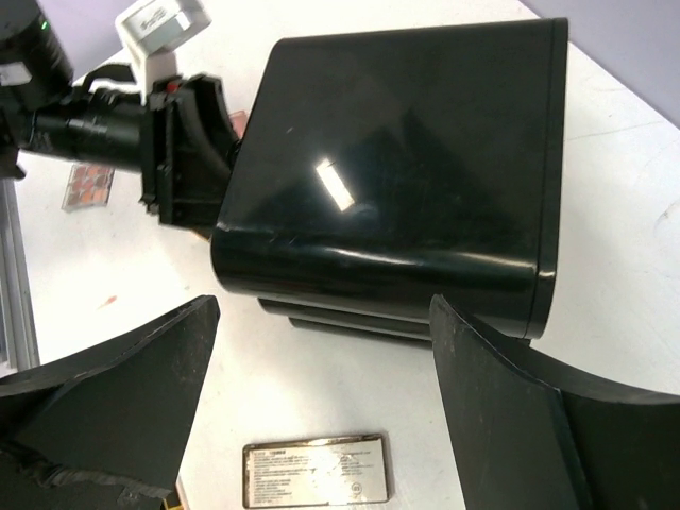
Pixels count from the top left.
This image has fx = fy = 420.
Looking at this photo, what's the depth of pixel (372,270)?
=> about 0.217 m
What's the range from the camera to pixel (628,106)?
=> about 0.393 m
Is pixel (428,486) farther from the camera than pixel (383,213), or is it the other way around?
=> pixel (428,486)
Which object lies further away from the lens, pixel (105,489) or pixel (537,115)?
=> pixel (537,115)
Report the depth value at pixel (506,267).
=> about 0.196 m
